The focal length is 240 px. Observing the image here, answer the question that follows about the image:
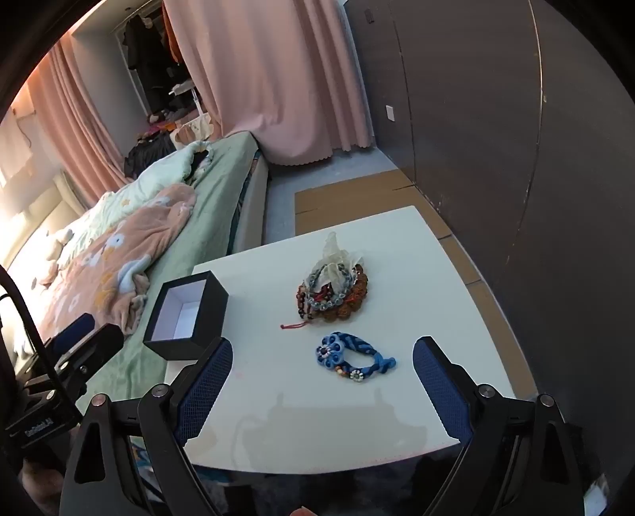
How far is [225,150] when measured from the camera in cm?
106.0

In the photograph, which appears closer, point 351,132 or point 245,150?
point 245,150

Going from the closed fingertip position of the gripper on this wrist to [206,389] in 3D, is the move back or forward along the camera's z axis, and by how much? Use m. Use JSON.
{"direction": "back", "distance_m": 0.050}

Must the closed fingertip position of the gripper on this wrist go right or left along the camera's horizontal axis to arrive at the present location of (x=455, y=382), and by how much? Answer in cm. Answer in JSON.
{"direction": "right", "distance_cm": 4.7}

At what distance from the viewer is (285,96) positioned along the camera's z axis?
1241mm

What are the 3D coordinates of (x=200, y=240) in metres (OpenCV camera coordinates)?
(-0.296, -0.079, 0.544)

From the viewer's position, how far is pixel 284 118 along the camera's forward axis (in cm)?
134.5

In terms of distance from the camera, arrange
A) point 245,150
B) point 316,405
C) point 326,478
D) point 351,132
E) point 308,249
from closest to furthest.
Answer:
point 326,478 < point 316,405 < point 308,249 < point 245,150 < point 351,132

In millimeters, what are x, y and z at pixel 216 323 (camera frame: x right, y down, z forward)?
(-148, 72, 321)

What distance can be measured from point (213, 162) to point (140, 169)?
1143 mm

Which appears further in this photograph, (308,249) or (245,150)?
(245,150)

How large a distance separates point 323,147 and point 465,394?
67.25 inches

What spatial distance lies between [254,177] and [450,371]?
1.281 m

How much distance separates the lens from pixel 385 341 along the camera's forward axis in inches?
10.28

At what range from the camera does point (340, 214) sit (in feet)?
3.918

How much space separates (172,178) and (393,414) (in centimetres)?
99.9

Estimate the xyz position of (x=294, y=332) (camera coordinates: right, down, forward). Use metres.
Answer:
(-0.034, 0.075, 0.302)

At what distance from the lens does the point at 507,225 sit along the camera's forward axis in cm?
54.2

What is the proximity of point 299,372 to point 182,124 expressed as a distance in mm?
2024

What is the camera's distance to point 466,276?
76.9 cm

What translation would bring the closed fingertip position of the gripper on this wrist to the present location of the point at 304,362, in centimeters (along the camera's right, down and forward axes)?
(-2.1, 6.7, 14.2)

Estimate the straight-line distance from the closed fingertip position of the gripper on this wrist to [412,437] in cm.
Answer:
15.7

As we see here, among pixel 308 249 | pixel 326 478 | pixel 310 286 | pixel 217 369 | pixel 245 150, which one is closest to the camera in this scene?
pixel 217 369

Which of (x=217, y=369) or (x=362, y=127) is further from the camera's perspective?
(x=362, y=127)

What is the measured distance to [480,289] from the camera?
72.0cm

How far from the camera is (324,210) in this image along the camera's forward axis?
125.1cm

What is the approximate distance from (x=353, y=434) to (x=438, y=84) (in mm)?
976
